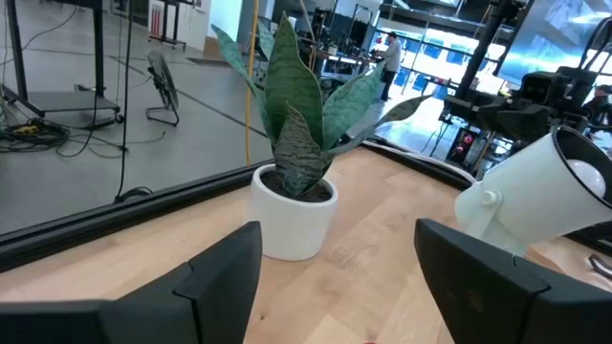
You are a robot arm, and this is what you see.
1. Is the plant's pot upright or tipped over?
The pot is standing upright.
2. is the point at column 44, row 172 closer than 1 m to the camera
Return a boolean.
false
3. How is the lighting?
Bright, with strong light from the windows at the back.
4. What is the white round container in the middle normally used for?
It is normally used for holding soil and growing a plant.
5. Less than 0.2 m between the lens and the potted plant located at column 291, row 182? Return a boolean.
false
